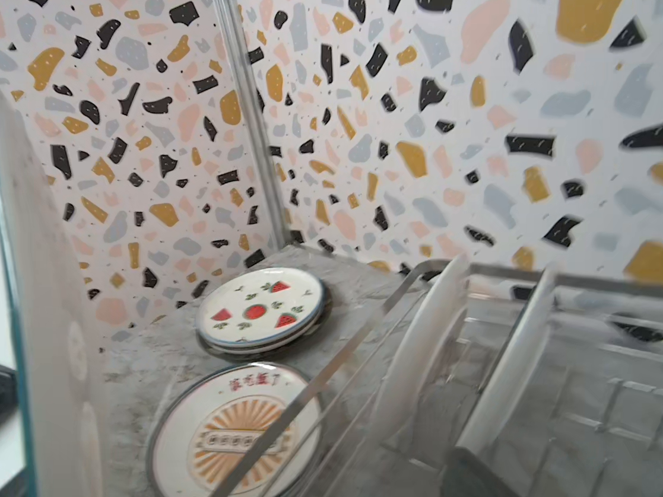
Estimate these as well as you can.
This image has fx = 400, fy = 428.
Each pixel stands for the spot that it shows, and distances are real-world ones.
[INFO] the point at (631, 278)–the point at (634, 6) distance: 259mm.
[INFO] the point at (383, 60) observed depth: 610mm.
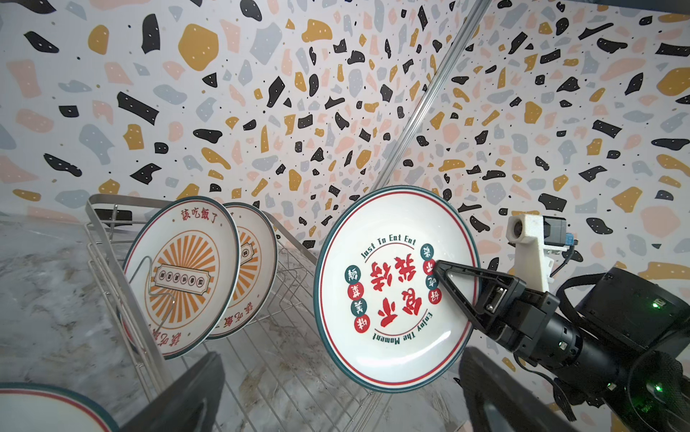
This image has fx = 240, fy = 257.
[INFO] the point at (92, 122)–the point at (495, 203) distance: 896mm.
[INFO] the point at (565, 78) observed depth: 641mm.
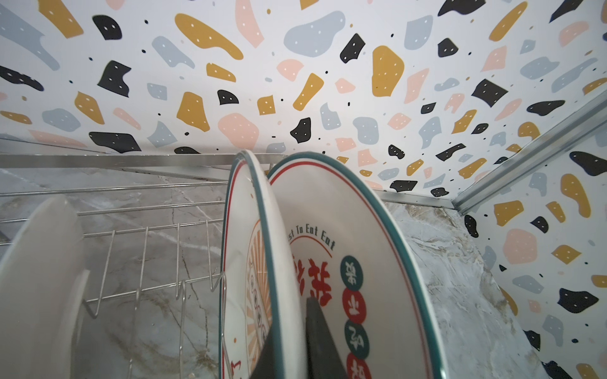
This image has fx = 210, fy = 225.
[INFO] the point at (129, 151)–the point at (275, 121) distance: 225mm.
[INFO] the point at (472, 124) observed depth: 336mm.
